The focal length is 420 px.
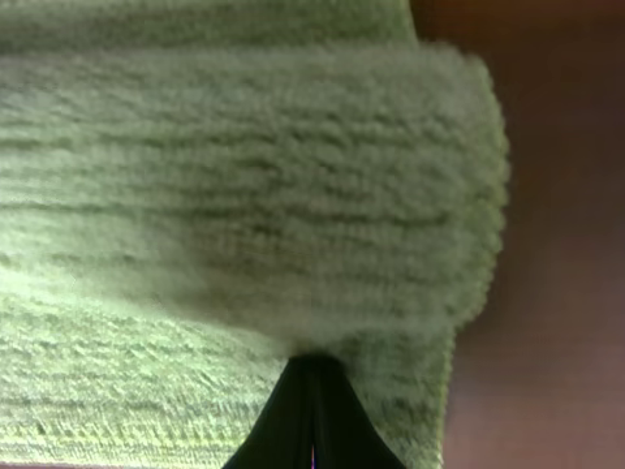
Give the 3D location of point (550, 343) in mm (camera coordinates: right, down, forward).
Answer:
(51, 23, 91)

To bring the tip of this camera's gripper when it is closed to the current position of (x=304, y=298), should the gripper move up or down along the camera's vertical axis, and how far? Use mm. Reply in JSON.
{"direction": "up", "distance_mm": 21}

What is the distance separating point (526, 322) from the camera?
0.296ft

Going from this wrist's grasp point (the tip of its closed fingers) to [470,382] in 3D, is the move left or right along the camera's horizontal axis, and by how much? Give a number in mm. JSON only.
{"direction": "right", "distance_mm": 38}

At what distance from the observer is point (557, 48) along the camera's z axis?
0.236 ft

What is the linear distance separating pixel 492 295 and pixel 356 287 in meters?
0.029

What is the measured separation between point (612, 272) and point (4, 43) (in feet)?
0.418

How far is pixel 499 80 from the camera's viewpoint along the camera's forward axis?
7.5cm

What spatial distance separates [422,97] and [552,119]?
0.024m

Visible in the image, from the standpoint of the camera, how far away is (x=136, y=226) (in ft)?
0.281

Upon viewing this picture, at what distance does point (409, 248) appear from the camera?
82 millimetres

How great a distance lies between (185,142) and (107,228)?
25 millimetres

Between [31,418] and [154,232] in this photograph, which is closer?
[154,232]

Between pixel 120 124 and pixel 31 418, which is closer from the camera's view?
pixel 120 124

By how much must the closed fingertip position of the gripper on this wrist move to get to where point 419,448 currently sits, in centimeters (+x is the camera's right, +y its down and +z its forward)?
(2.7, 1.7, 0.7)

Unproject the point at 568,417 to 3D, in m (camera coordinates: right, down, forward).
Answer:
(0.059, 0.042, 0.097)

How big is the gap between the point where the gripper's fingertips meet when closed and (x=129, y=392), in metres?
0.044

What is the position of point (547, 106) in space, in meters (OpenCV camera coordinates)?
(0.042, -0.023, 0.075)

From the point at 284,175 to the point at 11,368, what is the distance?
8.6cm

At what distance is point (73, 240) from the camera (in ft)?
0.289

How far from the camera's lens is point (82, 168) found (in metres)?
0.084

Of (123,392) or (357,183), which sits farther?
(123,392)

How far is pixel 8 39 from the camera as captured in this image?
7.9 centimetres

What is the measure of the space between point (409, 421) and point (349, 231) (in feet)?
0.164

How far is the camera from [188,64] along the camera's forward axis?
7.8 cm
